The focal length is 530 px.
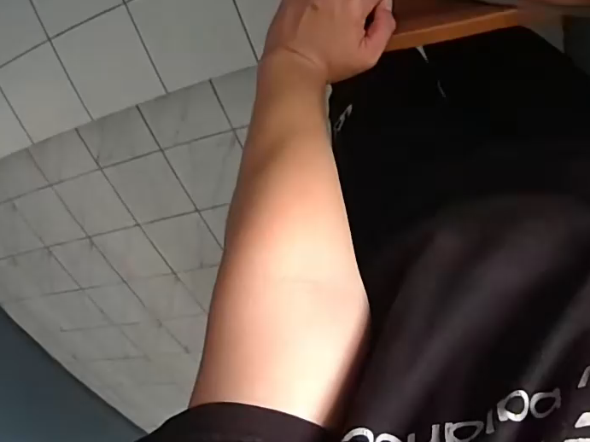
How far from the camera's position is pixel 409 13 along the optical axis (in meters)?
0.470

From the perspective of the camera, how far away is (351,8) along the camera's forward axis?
16.56 inches

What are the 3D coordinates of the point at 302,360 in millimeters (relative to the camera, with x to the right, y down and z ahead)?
(1, 64, 238)

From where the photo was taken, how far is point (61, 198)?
203.5 cm

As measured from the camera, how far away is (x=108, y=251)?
2.224m

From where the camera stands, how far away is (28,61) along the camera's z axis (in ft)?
4.521

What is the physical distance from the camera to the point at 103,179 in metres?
1.940

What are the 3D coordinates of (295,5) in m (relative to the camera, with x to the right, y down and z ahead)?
(-0.007, -0.188, 0.439)

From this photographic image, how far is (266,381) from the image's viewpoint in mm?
232

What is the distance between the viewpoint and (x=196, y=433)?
8.95 inches

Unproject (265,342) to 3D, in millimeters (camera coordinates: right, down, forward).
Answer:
(-15, 56, 241)

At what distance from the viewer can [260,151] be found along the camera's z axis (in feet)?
1.130
